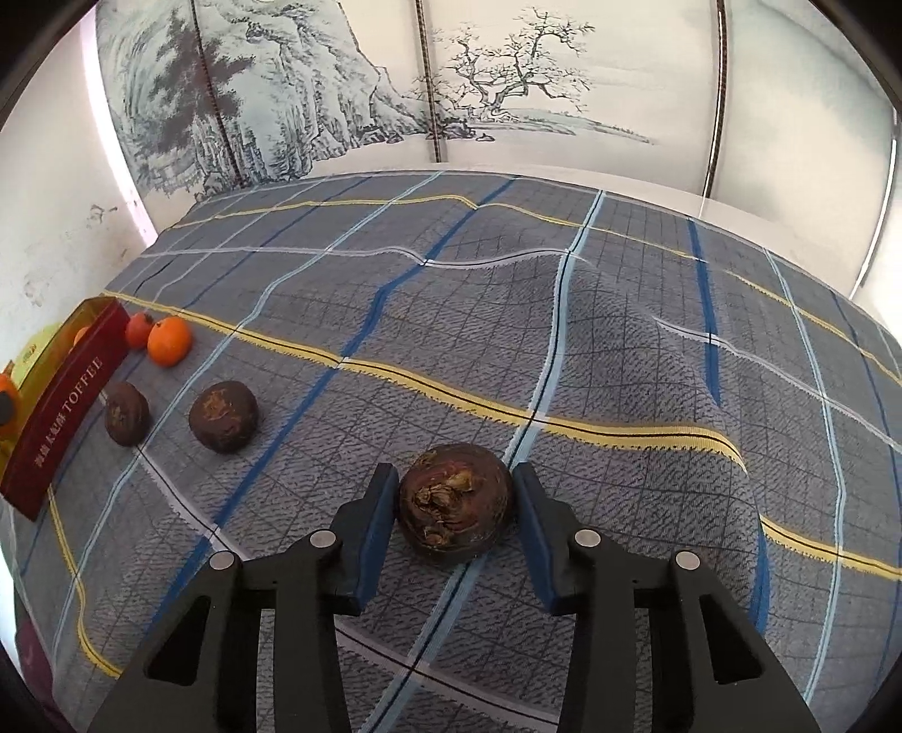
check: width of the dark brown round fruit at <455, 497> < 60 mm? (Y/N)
Y
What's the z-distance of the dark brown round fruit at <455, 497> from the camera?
10.0 cm
